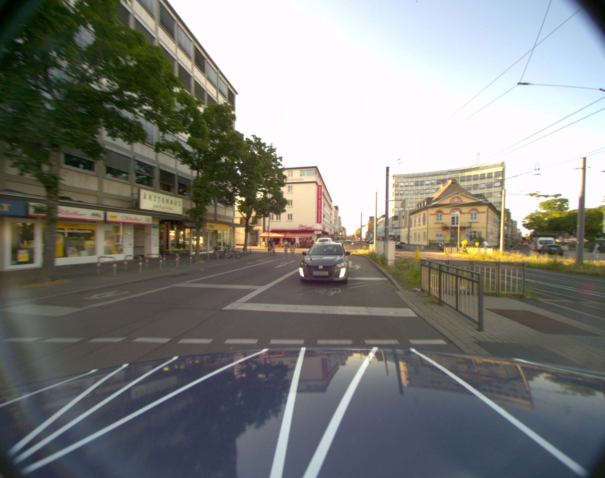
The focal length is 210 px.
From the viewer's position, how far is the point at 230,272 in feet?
37.9

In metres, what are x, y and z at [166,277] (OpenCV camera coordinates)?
(-6.22, 1.63, 9.64)

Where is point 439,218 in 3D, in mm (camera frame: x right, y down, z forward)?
(28135, -4690, 44079)

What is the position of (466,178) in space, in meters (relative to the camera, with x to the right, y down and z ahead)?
(55.60, -21.52, 72.45)

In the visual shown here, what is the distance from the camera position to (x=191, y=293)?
696 cm

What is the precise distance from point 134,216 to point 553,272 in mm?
23846

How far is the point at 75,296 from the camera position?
6399 mm

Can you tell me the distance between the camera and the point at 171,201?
1490cm

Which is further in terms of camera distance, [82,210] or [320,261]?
[82,210]

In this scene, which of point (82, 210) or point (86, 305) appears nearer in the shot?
point (86, 305)

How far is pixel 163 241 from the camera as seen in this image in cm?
1689

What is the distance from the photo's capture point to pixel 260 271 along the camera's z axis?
11.7m

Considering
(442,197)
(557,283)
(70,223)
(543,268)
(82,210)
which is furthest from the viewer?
(442,197)

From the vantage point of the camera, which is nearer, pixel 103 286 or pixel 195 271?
pixel 103 286

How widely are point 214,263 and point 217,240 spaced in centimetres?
857

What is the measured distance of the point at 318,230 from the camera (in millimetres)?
40685

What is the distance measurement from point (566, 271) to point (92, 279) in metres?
22.5

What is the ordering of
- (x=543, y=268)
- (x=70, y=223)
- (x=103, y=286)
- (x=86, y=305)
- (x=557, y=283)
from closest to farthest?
(x=86, y=305) < (x=103, y=286) < (x=557, y=283) < (x=70, y=223) < (x=543, y=268)

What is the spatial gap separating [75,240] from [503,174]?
97197 millimetres

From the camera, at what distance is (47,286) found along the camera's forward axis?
23.1 feet

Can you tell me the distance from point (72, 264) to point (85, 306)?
8305 mm

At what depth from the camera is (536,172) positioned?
10.8 metres

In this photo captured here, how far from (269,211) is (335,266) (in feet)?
43.8
